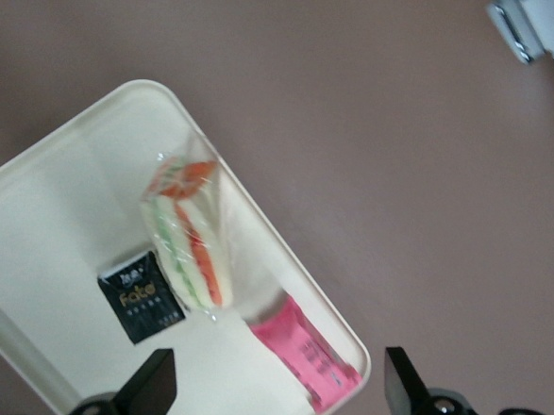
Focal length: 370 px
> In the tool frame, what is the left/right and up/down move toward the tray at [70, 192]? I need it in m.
0.215 metres to the left; 0.061 metres up
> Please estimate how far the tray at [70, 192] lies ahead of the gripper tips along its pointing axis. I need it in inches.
7.7 inches
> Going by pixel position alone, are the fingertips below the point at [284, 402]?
no
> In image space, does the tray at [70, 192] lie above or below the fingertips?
above
